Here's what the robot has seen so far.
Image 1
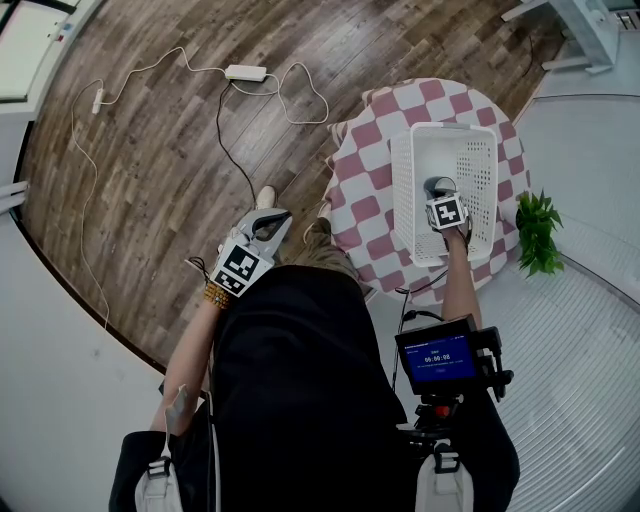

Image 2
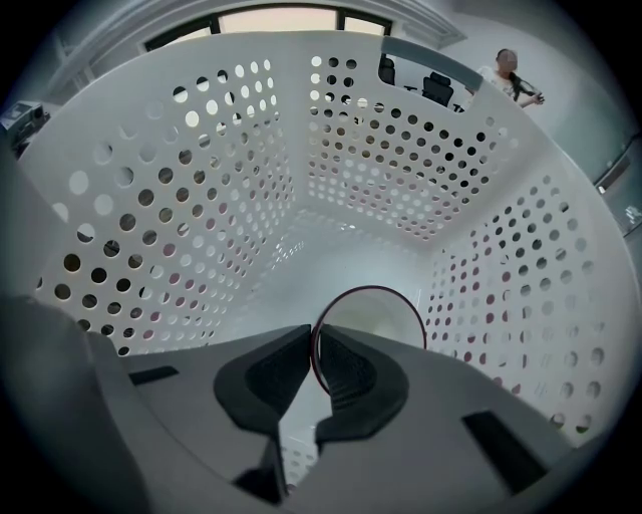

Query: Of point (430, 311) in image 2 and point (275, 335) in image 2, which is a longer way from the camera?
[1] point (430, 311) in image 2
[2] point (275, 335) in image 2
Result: 1
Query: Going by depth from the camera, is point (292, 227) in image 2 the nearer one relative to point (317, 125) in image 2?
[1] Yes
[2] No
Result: 2
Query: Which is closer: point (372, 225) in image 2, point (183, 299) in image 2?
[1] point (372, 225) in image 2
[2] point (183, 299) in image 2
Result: 2
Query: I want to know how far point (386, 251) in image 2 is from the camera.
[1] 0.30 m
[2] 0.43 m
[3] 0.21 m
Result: 3
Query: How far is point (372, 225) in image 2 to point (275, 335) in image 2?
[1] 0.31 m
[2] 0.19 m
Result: 2
